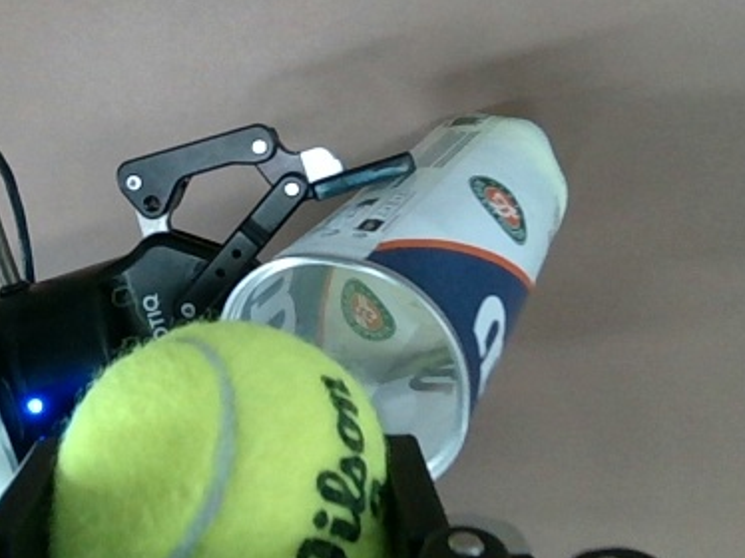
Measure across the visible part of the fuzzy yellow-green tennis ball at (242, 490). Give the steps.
Physical size ≈ 5.9 cm
Edge pixels: (54, 490), (385, 490)
Apparent size = 385 - 54 = 331 px
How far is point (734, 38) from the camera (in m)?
0.329
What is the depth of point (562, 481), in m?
0.428
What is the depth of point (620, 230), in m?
0.375
